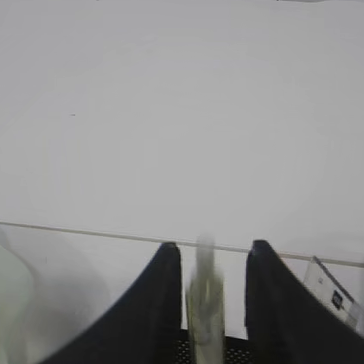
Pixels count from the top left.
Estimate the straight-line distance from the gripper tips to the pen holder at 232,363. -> About 8.8 cm straight-line.
